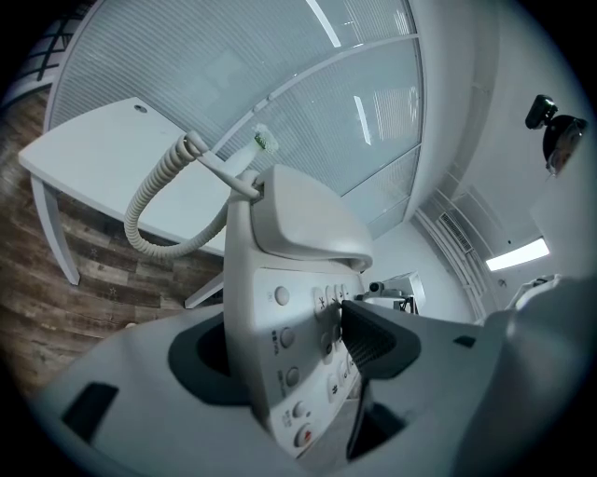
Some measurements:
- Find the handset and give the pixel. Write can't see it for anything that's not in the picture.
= column 304, row 224
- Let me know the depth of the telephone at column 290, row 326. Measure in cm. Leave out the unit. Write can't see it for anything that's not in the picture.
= 5.9
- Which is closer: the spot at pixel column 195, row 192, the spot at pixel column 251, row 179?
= spot at pixel column 251, row 179
